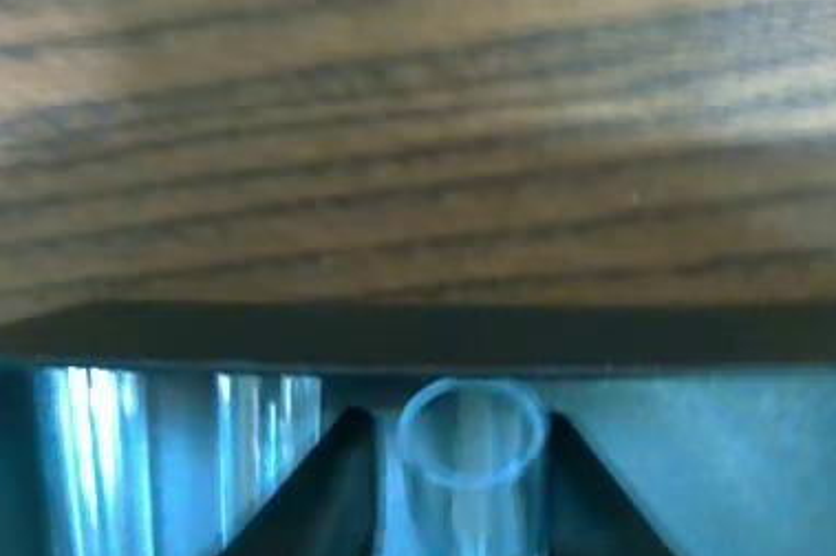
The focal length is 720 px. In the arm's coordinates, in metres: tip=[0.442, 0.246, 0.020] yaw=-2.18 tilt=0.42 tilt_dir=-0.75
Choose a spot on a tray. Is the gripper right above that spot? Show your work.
Tray: pixel (413, 336)
Going straight down, the gripper lands at: (461, 378)
Error right in the picture ≈ -0.006 m
Error up in the picture ≈ 0.013 m
Picture right, in the arm's axes = (cos(yaw), sin(yaw)) = (cos(-2.18), sin(-2.18)) = (-0.572, -0.820)
Picture up, in the arm's axes = (-sin(yaw), cos(yaw)) = (0.820, -0.572)
Move = error right * picture right + error up * picture up = -0.006 * (-0.572, -0.820) + 0.013 * (0.820, -0.572) = (0.014, -0.003) m
New position = tip + move = (0.442, 0.246) + (0.014, -0.003) = (0.456, 0.243) m
Length of the move = sqrt(0.014^2 + (-0.003)^2) = 0.014 m
Lined up (within 0.02 m)? 0.014 < 0.02, so yes
